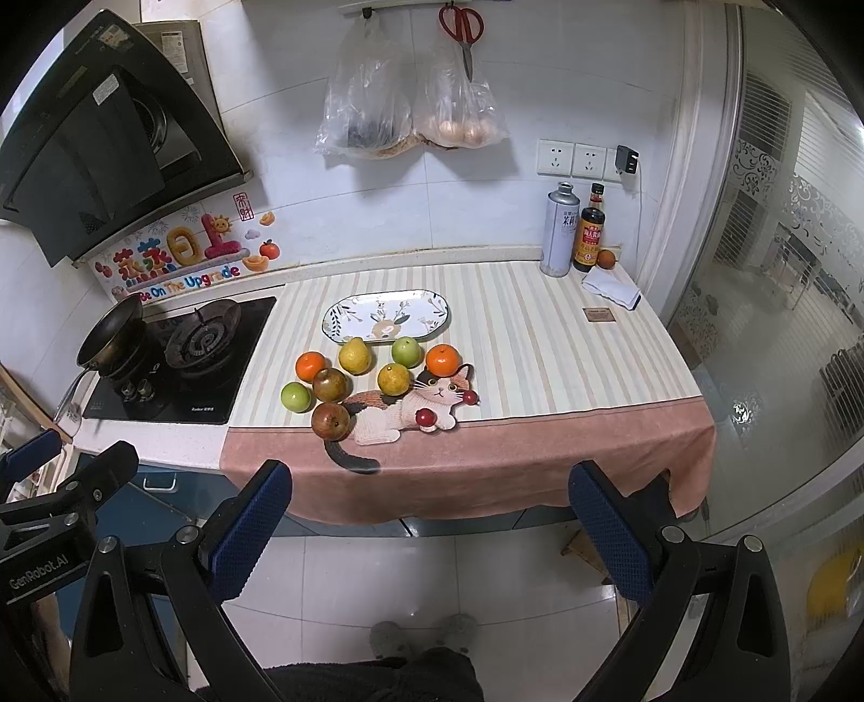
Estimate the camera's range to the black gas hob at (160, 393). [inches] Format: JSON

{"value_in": 25.6}

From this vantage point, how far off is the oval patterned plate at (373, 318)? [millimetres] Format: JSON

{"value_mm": 737}

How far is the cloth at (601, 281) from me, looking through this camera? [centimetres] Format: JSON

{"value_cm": 75.5}

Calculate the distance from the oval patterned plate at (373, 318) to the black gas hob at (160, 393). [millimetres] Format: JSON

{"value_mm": 599}

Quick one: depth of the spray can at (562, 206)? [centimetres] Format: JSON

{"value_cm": 65.3}

